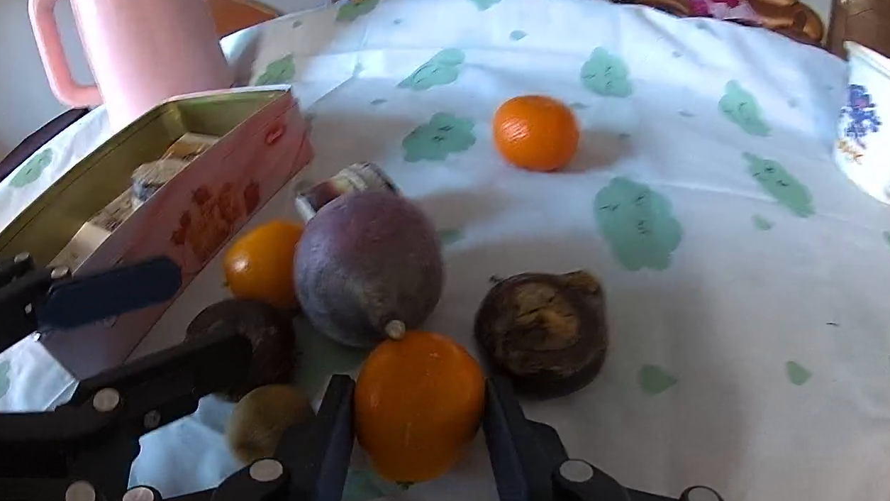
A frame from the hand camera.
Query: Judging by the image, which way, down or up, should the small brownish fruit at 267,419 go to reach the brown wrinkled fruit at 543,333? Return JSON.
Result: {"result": "up"}
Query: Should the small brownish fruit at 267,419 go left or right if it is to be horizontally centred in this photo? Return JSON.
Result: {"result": "right"}
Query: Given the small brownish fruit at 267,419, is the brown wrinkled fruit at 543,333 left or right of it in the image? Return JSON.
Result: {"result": "right"}
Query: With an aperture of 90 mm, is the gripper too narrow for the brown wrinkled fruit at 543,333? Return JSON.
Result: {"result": false}
